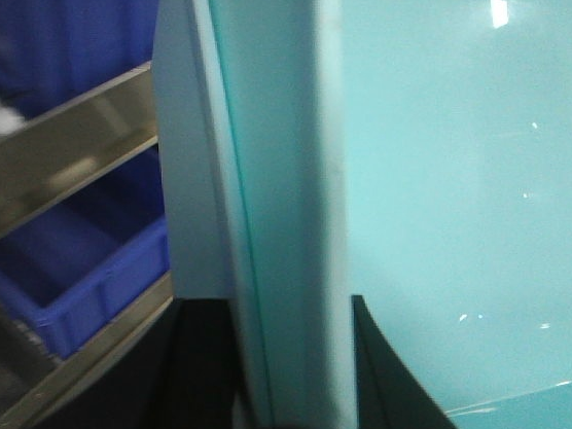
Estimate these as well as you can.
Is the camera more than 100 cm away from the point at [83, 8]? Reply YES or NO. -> NO
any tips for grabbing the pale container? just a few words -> pinch its wall gently
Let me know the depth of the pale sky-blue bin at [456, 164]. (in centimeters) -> 22.1 cm or so.
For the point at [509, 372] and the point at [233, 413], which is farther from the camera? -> It's the point at [509, 372].
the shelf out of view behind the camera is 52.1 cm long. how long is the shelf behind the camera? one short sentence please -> the shelf behind the camera is 52.1 cm long.
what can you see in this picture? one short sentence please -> a pale teal container up close, dark gripper tips at the bottom, and blurry deep blue and greyish-tan surfaces on the left.
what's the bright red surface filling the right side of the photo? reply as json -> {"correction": "the surface on the right isn't bright red, it's pale teal"}
